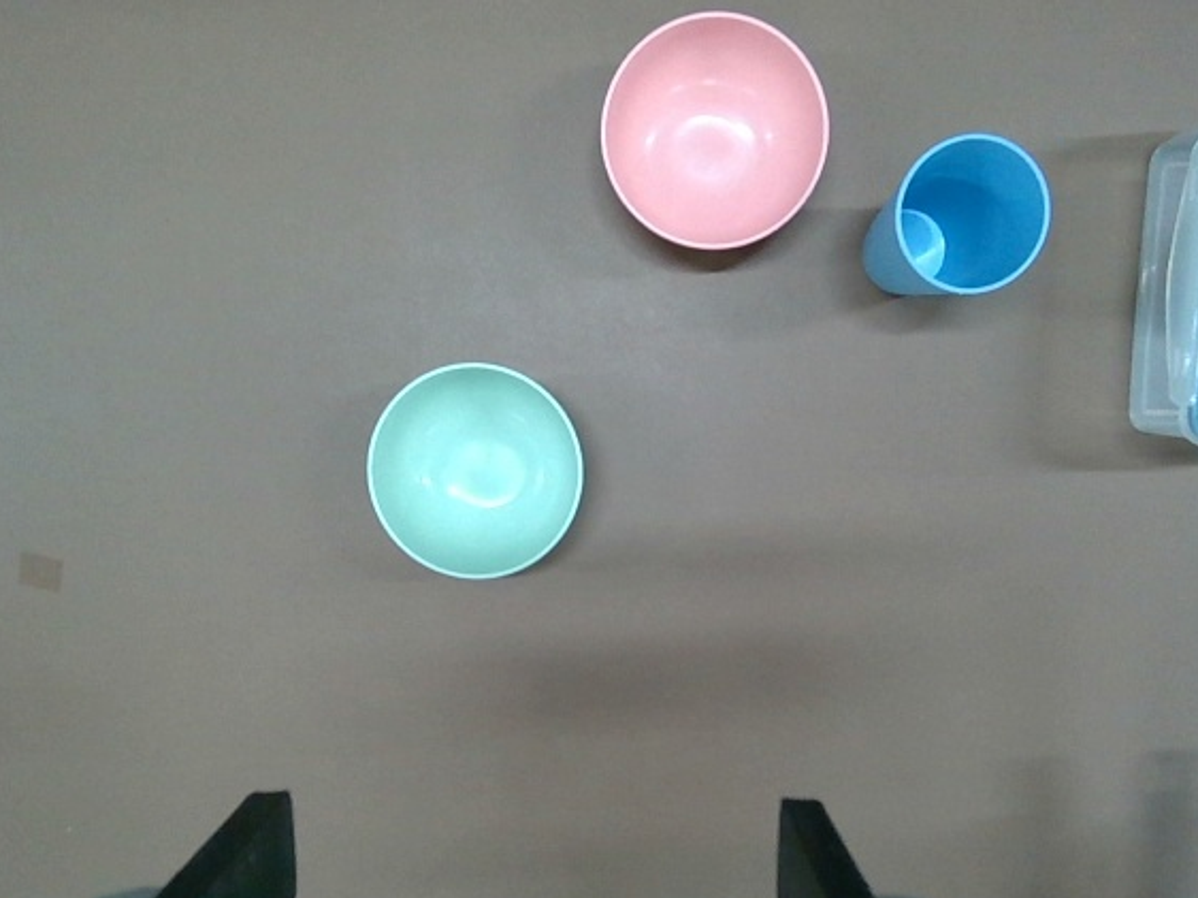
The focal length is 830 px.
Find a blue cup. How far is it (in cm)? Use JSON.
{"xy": [956, 216], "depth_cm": 51.8}
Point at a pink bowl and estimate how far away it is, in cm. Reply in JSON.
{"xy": [713, 129], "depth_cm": 52.7}
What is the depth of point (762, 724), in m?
0.587
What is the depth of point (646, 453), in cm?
56.8
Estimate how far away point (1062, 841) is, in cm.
59.5
